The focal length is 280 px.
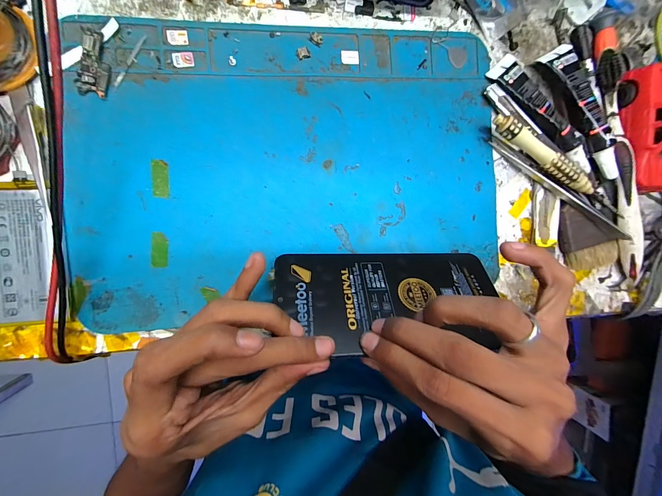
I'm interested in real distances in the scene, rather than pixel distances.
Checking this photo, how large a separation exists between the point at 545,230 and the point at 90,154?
0.329m

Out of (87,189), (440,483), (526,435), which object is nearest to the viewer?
(526,435)

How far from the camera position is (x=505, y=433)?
0.119 m

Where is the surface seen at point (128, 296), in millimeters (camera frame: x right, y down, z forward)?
(-131, 31, 182)

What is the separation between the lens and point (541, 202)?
22.6cm

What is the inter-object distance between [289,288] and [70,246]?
0.139 metres

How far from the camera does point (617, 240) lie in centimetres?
23.1

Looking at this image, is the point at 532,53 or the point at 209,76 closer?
the point at 209,76

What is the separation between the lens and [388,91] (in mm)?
205

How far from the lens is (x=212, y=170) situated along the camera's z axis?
0.189 metres

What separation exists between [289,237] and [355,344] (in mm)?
85

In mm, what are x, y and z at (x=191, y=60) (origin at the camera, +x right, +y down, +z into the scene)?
(-91, -122, 183)

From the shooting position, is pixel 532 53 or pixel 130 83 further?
pixel 532 53

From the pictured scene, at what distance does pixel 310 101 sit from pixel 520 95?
0.512ft

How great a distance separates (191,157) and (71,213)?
0.261ft

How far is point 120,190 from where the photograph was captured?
180 millimetres

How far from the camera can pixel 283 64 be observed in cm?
19.2

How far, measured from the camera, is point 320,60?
0.196m

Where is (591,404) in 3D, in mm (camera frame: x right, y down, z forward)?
(933, 559, 1007)

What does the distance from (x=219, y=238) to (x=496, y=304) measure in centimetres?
16.7

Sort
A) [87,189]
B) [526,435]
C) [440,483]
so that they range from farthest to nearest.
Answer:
[440,483] → [87,189] → [526,435]

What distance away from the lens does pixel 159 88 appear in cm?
18.1

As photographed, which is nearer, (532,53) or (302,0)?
(302,0)
